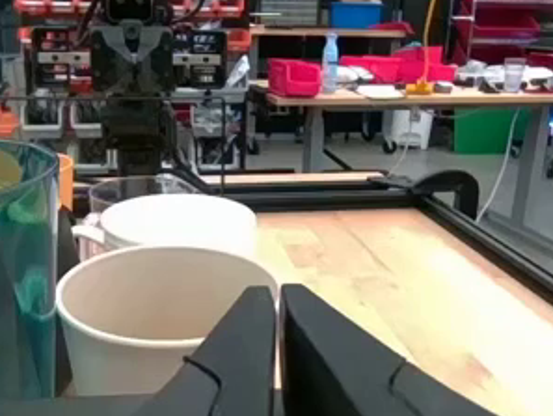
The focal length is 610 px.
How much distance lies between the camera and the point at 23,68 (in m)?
2.27

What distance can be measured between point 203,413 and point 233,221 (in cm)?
27.1

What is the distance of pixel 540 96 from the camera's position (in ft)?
8.77

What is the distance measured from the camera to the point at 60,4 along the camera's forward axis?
2.18 m

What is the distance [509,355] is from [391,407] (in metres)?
0.45

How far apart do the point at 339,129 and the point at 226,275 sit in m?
4.99

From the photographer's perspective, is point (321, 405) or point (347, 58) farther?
point (347, 58)

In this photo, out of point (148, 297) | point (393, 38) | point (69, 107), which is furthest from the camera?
point (393, 38)

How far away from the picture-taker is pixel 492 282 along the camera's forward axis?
1.947 feet

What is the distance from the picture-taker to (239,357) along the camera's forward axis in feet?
0.24

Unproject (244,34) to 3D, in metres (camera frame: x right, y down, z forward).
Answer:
(-0.129, -0.668, 2.317)

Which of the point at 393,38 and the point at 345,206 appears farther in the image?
the point at 393,38

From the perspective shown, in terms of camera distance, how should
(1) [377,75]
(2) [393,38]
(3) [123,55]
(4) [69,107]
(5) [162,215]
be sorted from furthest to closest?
(2) [393,38] → (1) [377,75] → (4) [69,107] → (3) [123,55] → (5) [162,215]

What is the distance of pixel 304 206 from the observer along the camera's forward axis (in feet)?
2.56

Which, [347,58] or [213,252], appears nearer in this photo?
[213,252]

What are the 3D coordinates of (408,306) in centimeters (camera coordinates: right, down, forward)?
(11.3, 8.6, 53.9)

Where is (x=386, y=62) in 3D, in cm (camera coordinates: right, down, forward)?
(48.2, -65.0, 275.4)

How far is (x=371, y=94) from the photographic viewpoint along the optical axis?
2.50m

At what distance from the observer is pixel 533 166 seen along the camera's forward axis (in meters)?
3.20

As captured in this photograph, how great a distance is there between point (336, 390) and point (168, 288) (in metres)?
0.17

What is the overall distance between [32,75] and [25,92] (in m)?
0.07

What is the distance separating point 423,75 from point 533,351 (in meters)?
2.35

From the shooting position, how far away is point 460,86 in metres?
2.78
